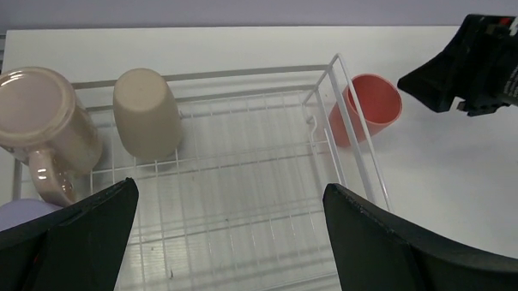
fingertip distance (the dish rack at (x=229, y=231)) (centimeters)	32
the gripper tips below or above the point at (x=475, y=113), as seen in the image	below
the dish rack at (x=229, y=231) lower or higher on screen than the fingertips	lower
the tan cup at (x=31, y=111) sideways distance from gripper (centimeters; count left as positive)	+19
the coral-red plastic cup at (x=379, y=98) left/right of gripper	right
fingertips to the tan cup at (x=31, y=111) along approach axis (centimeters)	14
